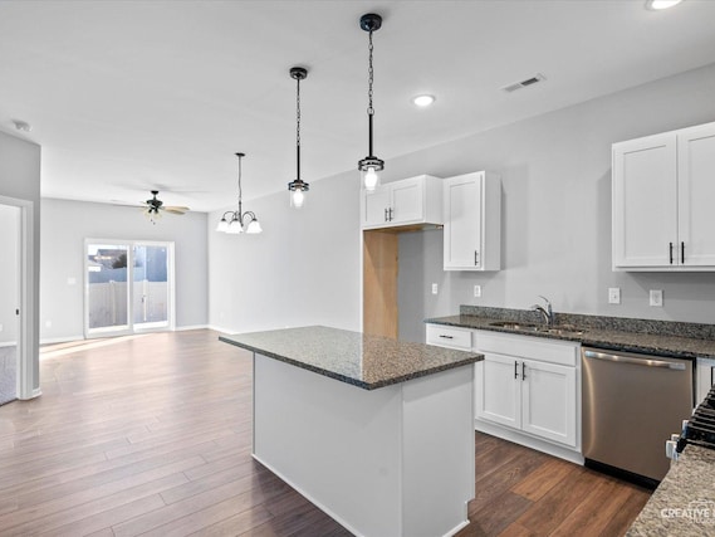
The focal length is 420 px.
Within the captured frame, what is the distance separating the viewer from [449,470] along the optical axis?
7.08 feet

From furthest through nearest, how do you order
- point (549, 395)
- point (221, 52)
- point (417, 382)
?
point (549, 395) > point (221, 52) > point (417, 382)

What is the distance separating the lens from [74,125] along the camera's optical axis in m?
3.82

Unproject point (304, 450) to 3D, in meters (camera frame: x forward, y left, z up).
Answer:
(2.58, 0.33, -1.13)

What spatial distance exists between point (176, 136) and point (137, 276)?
549 cm

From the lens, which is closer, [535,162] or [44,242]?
[535,162]

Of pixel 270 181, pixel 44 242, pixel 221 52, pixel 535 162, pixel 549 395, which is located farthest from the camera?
pixel 44 242

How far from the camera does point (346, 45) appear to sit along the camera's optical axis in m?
2.48

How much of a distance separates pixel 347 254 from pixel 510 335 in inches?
111

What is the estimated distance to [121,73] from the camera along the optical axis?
283 centimetres

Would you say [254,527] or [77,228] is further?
[77,228]

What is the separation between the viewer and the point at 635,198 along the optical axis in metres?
2.81

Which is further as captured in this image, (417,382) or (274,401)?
(274,401)

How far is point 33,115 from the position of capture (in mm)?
3569

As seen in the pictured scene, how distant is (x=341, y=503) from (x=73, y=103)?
3583mm

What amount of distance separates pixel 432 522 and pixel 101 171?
5.81 metres

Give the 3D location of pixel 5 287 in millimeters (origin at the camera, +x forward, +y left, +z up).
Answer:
(7158, 6111, -327)

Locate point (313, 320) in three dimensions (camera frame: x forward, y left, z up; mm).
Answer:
(6260, 667, -778)

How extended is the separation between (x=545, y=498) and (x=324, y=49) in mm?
3030

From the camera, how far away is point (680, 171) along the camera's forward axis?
2614 mm

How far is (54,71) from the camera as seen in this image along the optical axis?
2.79 m

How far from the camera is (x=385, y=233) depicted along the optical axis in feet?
15.8

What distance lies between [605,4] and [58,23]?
9.48 ft
